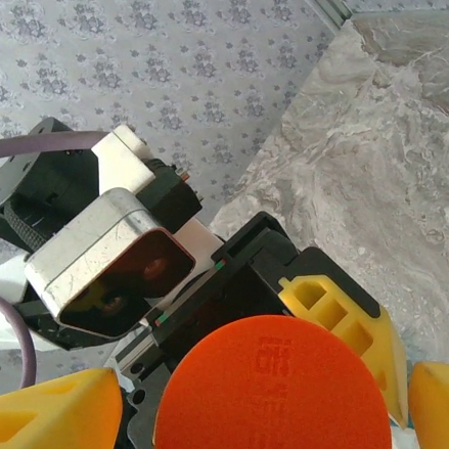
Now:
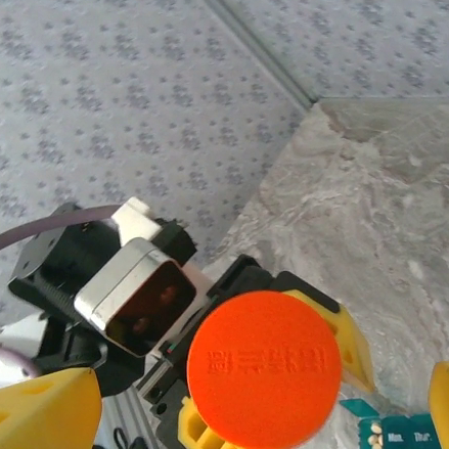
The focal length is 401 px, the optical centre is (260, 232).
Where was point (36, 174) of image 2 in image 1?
[38, 106]
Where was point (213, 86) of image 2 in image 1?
[229, 0]
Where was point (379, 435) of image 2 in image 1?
hidden
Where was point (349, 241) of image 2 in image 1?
[377, 183]
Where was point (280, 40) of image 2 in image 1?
out of view
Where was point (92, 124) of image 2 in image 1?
[95, 48]
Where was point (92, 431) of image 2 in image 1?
on the gripper
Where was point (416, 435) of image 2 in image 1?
hidden
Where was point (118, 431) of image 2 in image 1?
hidden
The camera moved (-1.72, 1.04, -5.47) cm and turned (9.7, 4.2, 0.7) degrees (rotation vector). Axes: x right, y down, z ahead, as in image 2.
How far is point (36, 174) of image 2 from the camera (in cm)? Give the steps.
Same point in image 1: (38, 106)
Lens distortion: small
Without the rotation = (38, 106) rotated by (-9.7, -4.2, -0.7) degrees = (6, 177)
Parallax in x = 6 - 36 = -30 px
Pixels from centre = 6 - 260 = -254 px
Depth = (focal length * move right - pixels from centre * move ahead) / parallax = (401 * (-1.72) - (-254) * (-5.47)) / (-30) = (-689.72 - 1389.38) / (-30) = -2079.1 / (-30) = 69.3 cm
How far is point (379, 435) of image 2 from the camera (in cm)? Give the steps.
Same point in image 1: hidden, so can't triangulate
Estimated depth: about 40.0 cm
